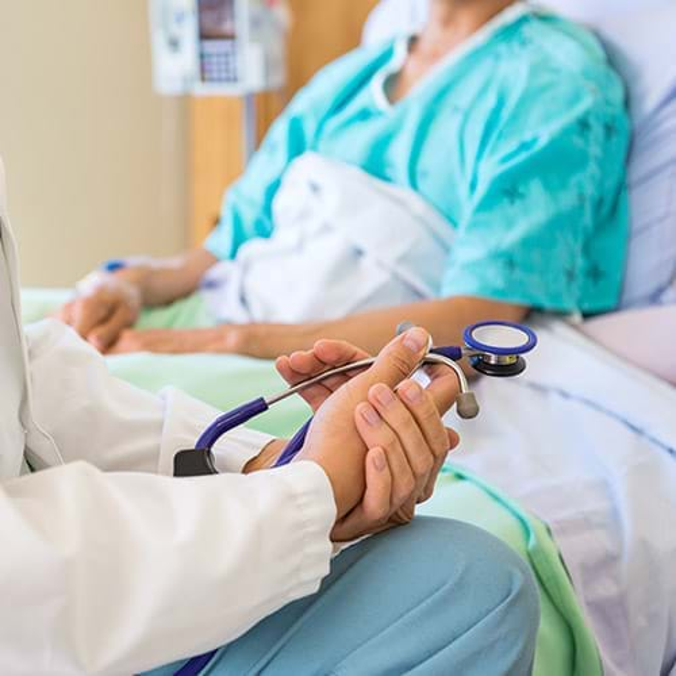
Q: Estimate the distance from the camera to the stethoscope seen at (477, 349).
A: Somewhere near 34.9 inches.
